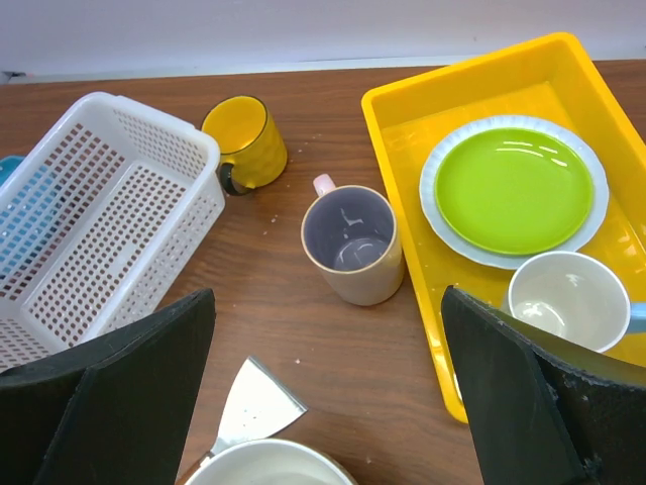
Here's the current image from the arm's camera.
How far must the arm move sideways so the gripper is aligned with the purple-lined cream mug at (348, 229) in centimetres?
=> right: 2.0 cm
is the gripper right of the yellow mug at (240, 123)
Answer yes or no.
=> yes
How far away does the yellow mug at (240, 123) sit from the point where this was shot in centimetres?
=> 49.0 cm
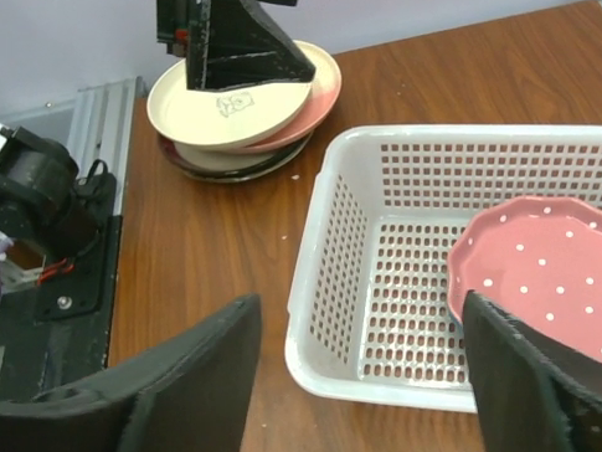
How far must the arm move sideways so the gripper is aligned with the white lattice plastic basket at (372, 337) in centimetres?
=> right: 0.9 cm
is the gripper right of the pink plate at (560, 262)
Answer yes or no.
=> no
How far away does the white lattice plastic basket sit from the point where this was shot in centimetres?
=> 47.1 cm
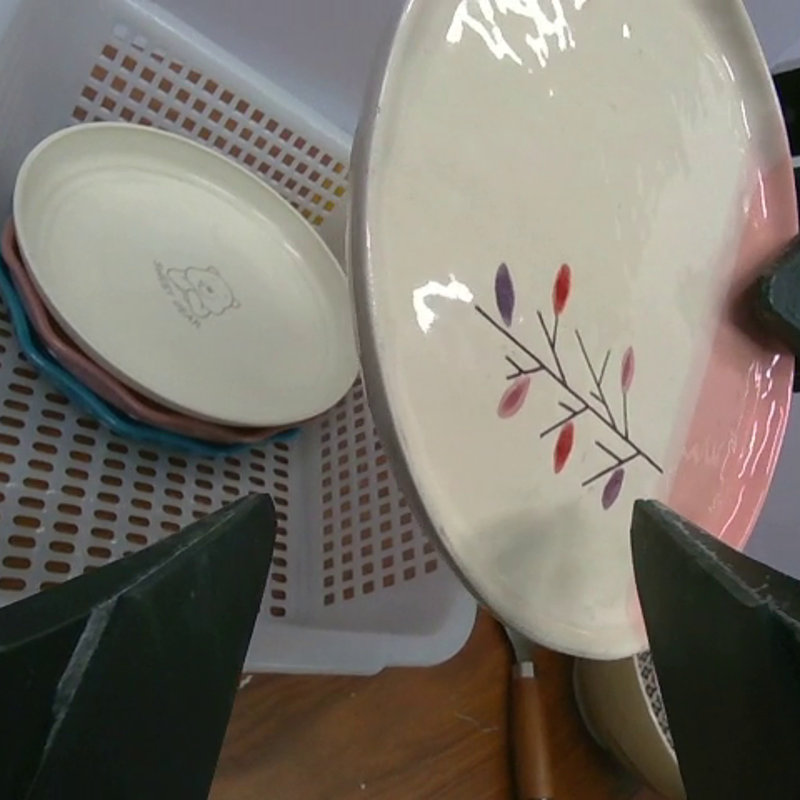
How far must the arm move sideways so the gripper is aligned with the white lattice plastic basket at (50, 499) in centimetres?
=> left: 19.4 cm
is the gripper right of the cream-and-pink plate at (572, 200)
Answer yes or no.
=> no
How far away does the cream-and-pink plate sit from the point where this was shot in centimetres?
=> 16.3 cm
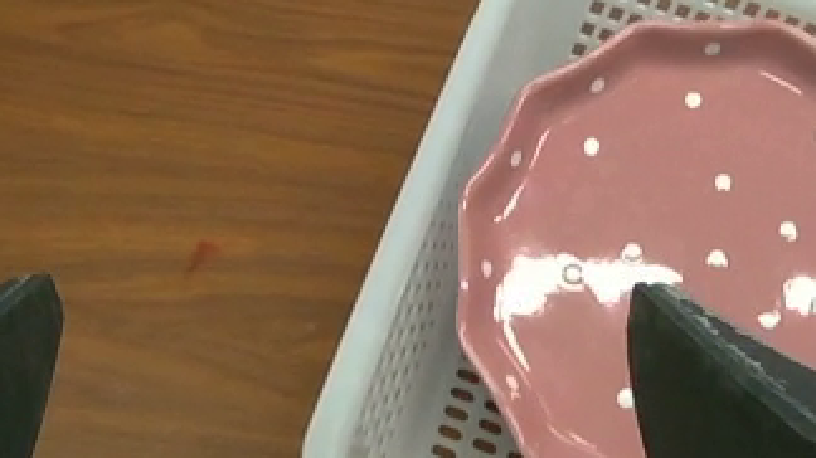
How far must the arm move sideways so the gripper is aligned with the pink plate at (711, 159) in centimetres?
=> right: 13.3 cm
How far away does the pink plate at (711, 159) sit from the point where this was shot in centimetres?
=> 38.2 cm
